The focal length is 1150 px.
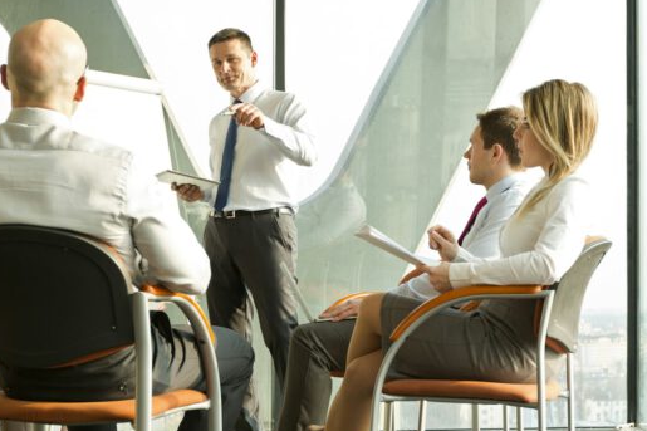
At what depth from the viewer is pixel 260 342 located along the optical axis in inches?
225

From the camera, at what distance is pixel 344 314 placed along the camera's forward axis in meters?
3.56

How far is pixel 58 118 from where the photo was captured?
2469 mm

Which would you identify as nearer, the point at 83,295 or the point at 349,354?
the point at 83,295

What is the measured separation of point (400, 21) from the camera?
5.76m

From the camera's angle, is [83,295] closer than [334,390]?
Yes

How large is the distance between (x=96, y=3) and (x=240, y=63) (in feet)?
4.35

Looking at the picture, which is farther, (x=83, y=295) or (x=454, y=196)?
(x=454, y=196)

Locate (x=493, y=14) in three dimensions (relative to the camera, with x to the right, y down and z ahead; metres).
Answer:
(0.85, -1.01, 5.76)

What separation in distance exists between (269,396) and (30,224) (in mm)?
3500

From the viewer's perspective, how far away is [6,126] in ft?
8.07

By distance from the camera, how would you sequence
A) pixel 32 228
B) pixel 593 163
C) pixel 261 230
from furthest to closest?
pixel 593 163 → pixel 261 230 → pixel 32 228

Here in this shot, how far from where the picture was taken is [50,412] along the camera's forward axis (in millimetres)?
2392

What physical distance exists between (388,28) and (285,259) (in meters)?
1.61

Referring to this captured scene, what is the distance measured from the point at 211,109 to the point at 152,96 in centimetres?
30

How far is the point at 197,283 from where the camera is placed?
2441 millimetres

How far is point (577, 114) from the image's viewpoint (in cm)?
298

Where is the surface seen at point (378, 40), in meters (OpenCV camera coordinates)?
(0.28, -0.87, 5.75)

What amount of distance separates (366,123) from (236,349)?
3.01m

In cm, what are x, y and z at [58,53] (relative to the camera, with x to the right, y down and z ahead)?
(-57, -35, 252)

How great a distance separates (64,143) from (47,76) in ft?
0.60

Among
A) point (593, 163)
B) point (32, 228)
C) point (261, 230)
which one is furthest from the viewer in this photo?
point (593, 163)

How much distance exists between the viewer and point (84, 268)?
223 cm
